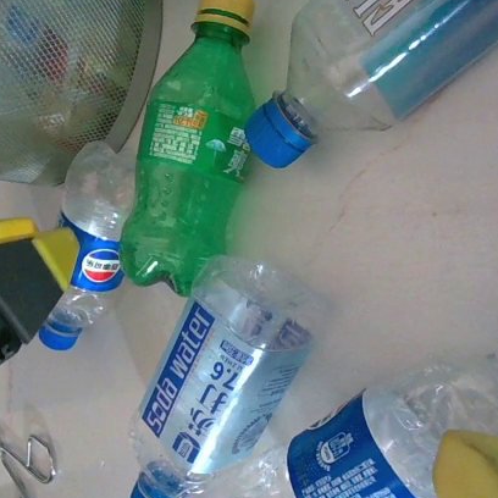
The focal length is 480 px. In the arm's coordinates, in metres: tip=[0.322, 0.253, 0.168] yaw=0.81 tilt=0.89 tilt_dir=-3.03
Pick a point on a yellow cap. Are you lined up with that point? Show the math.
Yellow cap: at (226, 9)
Where the gripper would land if it went straight down: (402, 389)
Gap right in the image: about -0.086 m
Gap up in the image: about 0.182 m
Image right, in the arm's axes = (cos(yaw), sin(yaw)) = (cos(0.81), sin(0.81)) = (0.689, 0.724)
Image up, in the arm's axes = (-sin(yaw), cos(yaw)) = (-0.724, 0.689)
Move = gap right * image right + gap up * image up = -0.086 * (0.689, 0.724) + 0.182 * (-0.724, 0.689) = (-0.191, 0.063) m
New position = tip + move = (0.322, 0.253) + (-0.191, 0.063) = (0.131, 0.316) m
Distance to move = sqrt((-0.191)^2 + 0.063^2) = 0.201 m
Lined up (within 0.02 m)? 0.201 >= 0.02, so no
